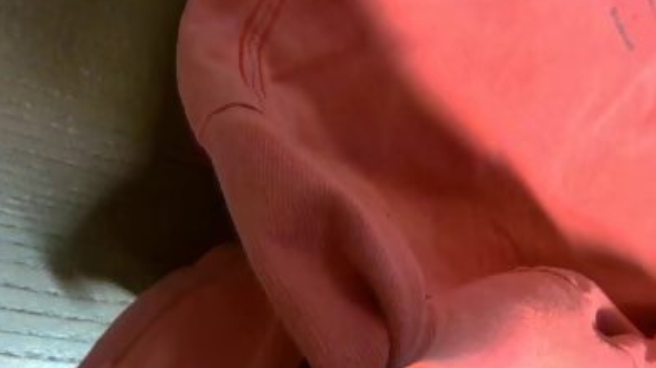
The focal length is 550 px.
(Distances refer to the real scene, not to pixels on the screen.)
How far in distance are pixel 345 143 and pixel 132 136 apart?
0.245 feet

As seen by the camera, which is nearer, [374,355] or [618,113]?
[374,355]

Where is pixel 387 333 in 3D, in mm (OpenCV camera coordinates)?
(10, 25, 92)

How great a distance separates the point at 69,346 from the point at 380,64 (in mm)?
144

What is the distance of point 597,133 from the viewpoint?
0.249 metres

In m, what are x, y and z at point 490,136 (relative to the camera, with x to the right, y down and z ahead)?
(0.068, -0.020, 0.226)

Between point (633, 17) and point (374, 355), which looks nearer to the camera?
point (374, 355)

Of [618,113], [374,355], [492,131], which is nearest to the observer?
[374,355]

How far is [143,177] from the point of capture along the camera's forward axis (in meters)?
0.184

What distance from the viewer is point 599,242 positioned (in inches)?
10.36

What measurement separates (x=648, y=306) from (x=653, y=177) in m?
0.072

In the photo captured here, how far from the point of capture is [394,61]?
203 millimetres

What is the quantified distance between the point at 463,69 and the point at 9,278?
0.573ft

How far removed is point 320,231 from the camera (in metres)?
0.100

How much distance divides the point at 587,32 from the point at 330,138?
130 mm

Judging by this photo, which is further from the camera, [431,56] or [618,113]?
[618,113]

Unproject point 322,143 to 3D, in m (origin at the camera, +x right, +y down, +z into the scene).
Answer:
(-0.002, -0.015, 0.200)

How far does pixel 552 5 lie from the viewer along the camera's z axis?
22.6cm

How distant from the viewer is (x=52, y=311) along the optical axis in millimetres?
179

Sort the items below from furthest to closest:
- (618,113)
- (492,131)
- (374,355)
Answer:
(618,113), (492,131), (374,355)

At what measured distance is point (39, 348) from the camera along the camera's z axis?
0.179 m

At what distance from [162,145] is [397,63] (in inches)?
3.52

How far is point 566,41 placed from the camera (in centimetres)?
23.2
